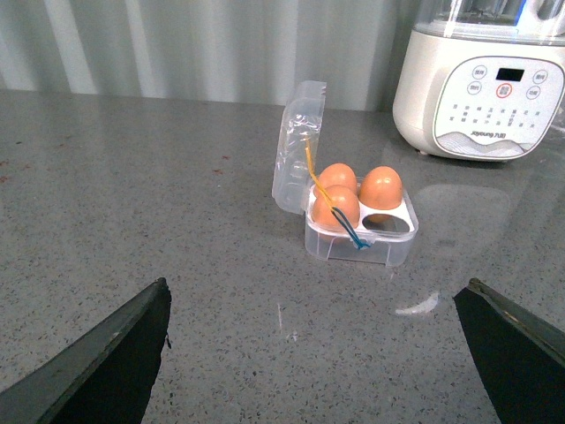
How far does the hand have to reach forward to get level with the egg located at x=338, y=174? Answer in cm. 24.3 centimetres
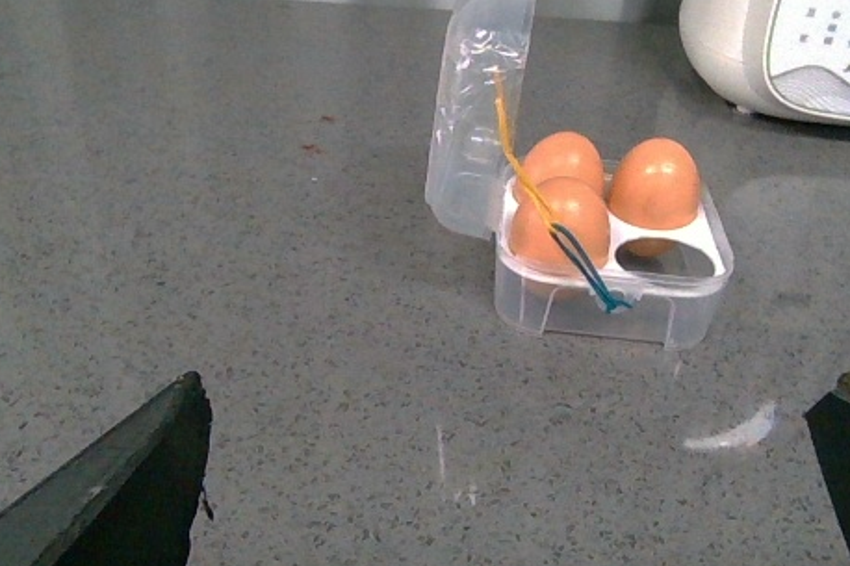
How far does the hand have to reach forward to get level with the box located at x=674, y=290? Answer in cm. 17.7 centimetres
